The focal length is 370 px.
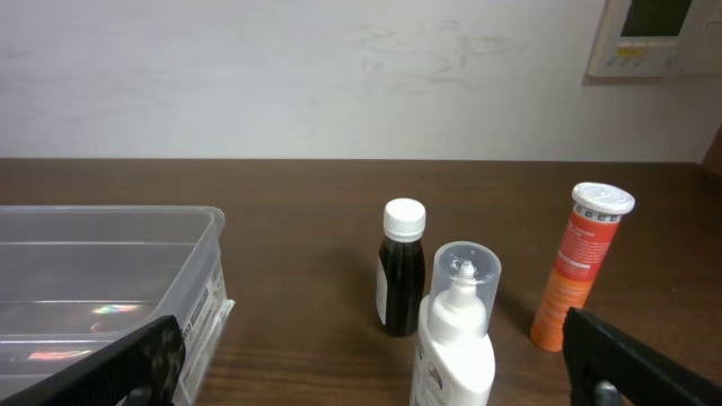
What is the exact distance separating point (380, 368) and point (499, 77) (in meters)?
0.47

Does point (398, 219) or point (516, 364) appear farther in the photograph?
point (516, 364)

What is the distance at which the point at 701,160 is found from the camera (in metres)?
0.61

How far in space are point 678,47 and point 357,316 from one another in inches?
23.13

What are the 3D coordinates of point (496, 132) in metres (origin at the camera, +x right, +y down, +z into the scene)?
(0.229, -0.114, 0.600)

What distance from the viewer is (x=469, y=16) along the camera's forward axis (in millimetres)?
517

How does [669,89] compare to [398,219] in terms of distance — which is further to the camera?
[669,89]

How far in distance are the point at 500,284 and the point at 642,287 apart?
0.14 meters

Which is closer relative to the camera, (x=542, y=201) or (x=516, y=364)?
(x=516, y=364)

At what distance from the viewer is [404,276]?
274mm

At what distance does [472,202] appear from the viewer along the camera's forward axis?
500mm

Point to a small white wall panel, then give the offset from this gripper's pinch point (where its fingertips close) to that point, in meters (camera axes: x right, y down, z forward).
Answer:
(660, 35), offset (0.422, -0.267, 0.410)

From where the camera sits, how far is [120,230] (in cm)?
29.4

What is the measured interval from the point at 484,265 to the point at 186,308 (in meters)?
0.18

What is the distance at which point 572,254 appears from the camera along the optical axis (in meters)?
0.25

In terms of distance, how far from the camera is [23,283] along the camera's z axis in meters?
0.32

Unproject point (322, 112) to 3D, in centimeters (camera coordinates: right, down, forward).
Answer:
(-5.8, -14.5, 59.2)

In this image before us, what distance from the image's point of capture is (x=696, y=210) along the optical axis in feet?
1.58
